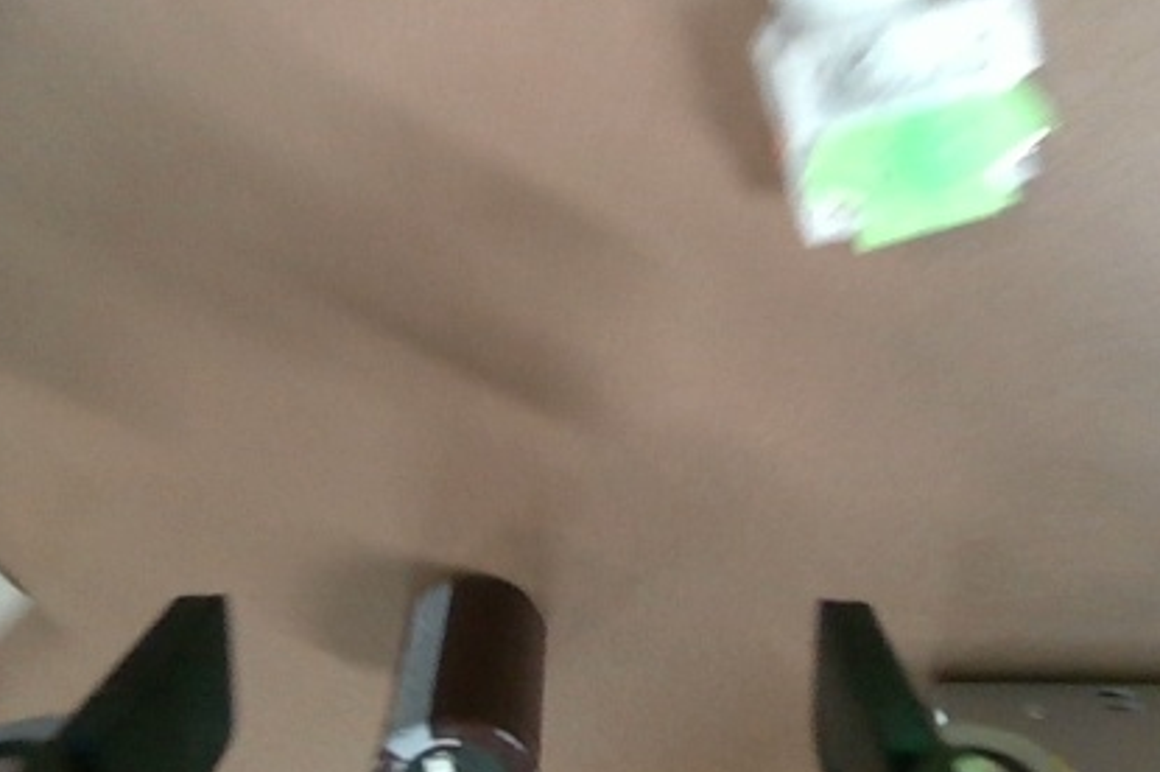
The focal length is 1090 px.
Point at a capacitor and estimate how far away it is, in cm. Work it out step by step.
Location: (465, 717)
Edges: (393, 705), (541, 713)
Size in pixels = √((541 − 393)² + (713 − 705)²) = 148 px
Actual size ≈ 2.7 cm
Distance = focal length × actual size / size in pixels = 1090 × 2.7 / 148 = 19.9 cm
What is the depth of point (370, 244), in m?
0.203
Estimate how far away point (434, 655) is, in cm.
20.4
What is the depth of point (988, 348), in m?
0.210
